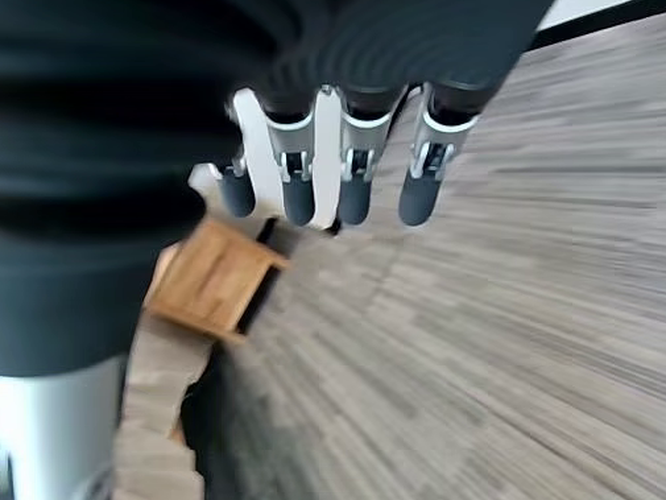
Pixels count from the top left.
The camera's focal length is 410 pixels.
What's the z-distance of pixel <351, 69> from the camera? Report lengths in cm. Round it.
8 cm

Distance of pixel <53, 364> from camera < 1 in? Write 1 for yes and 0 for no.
0

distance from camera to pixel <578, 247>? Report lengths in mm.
741 mm

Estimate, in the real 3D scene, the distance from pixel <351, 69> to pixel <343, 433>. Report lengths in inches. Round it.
38 in

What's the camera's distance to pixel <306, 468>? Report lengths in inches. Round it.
38 in

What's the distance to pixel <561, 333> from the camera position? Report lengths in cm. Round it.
69 cm

